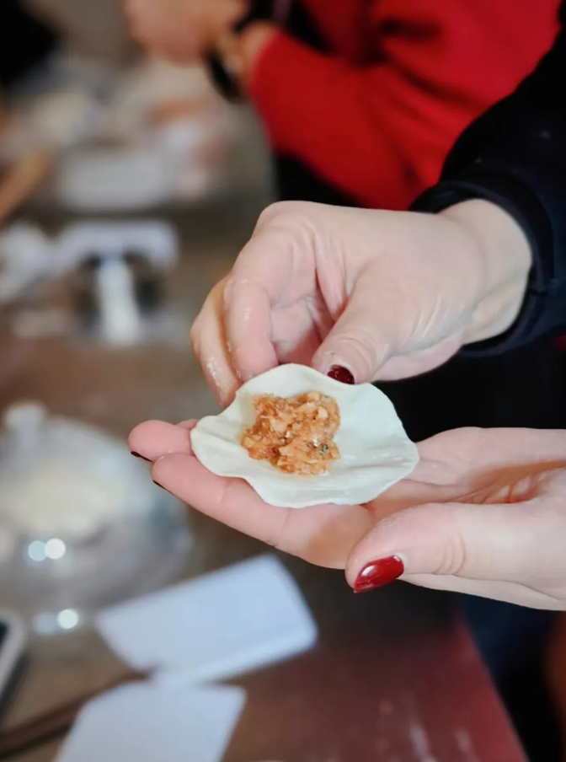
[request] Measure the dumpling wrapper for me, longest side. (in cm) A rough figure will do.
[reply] 8 cm, roughly.
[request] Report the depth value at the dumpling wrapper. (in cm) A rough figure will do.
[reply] It's roughly 40 cm from the lens.
